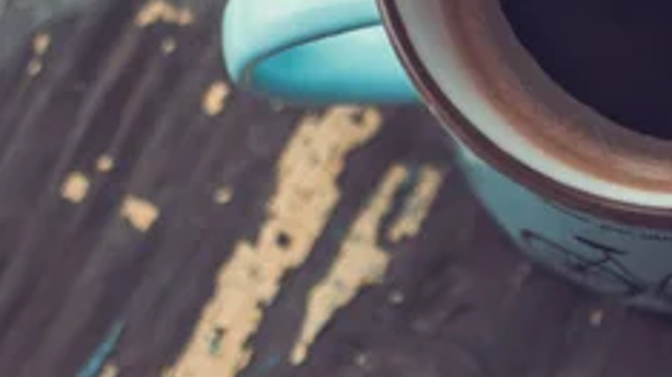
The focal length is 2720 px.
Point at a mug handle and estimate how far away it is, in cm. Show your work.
Pixel: (313, 35)
Edges: (227, 4), (413, 84)
Span in the image = √((413 - 227)² + (84 - 4)²) = 202 px
Physical span ≈ 2.6 cm
Depth = focal length · physical span / span in the image = 2720 · 2.6 / 202 = 35.0 cm
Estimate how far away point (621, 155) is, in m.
0.371
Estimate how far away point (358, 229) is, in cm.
40.4
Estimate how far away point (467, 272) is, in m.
0.403
